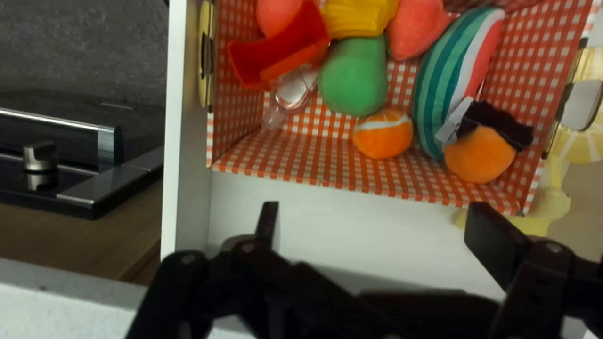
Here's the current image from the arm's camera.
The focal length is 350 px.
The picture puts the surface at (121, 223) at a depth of 16 in.
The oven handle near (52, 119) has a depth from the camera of 21 in.
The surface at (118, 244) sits 15 in from the camera.
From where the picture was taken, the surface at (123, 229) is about 16 in away.
